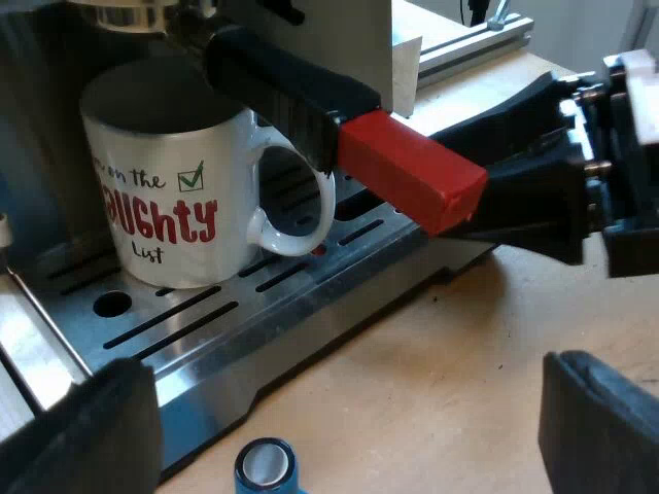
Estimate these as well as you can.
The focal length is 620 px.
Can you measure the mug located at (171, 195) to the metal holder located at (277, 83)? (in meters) About 0.105 m
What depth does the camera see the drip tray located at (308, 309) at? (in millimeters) About 336 mm
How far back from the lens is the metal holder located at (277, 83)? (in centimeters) About 21.2 cm
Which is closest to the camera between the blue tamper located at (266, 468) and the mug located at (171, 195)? The blue tamper
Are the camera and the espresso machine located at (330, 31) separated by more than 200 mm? Yep
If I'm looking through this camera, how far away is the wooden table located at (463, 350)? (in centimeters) About 38.6 cm
